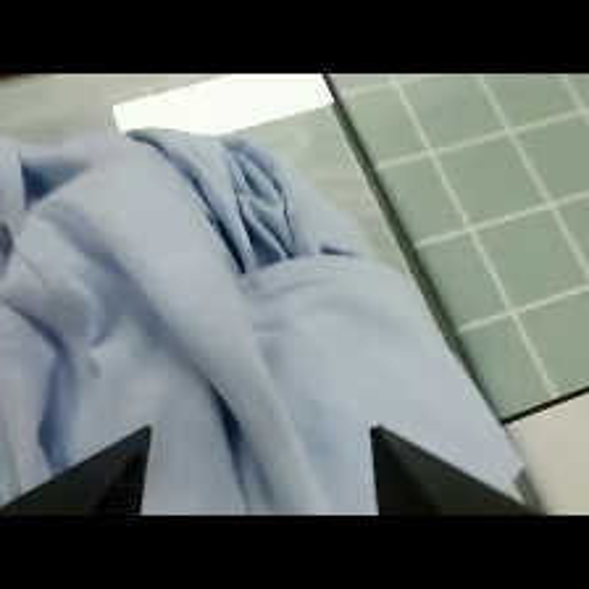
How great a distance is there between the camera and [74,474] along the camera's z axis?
15.2cm

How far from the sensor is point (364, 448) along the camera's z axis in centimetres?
28.2

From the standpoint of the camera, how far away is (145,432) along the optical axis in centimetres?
18.4

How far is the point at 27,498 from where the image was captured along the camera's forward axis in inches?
5.39

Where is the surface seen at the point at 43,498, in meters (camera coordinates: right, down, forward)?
(-0.048, 0.038, 0.137)

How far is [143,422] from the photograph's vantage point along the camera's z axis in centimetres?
26.8

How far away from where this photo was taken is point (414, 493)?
0.520 ft

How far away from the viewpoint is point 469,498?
0.140 m

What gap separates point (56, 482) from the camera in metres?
0.146

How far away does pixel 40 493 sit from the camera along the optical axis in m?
0.140
